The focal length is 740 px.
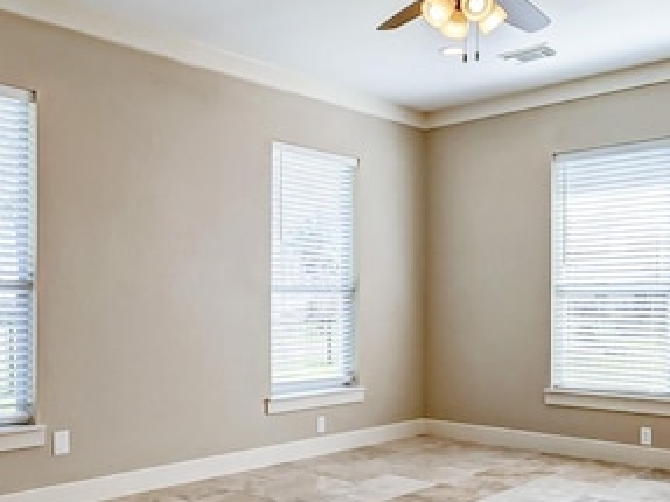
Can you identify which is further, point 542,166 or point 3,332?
point 542,166

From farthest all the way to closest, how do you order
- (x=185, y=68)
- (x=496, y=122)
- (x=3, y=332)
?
(x=496, y=122) → (x=185, y=68) → (x=3, y=332)

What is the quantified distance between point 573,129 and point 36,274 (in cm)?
402

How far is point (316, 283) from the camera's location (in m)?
5.95

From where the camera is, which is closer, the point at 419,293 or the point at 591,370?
the point at 591,370

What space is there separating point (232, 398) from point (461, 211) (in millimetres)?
2662

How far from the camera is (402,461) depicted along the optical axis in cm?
555

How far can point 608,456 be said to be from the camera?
5378 millimetres

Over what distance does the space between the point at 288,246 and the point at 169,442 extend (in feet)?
5.67

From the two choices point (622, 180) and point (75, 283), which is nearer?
point (75, 283)

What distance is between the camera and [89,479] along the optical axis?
449 cm

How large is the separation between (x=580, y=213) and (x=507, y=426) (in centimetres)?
187

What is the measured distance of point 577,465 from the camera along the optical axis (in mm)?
5246

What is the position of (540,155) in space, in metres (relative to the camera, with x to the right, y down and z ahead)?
(1.70, -0.78, 6.01)

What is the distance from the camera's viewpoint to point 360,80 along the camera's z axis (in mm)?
5865

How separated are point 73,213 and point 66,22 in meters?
1.11

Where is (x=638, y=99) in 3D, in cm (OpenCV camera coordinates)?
(227, -112, 542)

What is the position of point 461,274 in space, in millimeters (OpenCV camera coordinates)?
(1137, 218, 6514)

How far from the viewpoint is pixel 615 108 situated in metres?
5.56

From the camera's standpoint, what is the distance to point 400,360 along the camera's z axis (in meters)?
6.54

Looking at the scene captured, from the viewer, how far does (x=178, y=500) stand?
14.7ft

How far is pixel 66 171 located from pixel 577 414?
4.05m

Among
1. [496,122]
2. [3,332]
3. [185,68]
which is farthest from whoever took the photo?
[496,122]
